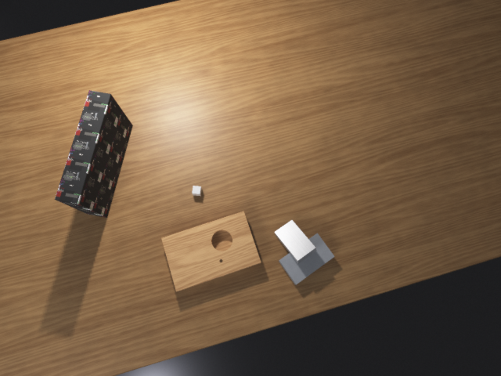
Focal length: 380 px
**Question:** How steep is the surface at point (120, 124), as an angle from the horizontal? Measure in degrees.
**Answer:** 90

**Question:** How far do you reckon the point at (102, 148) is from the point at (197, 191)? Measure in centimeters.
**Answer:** 23.9

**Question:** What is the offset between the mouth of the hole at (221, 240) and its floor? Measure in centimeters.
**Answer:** 2.0

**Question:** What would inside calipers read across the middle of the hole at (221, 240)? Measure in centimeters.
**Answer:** 5.0

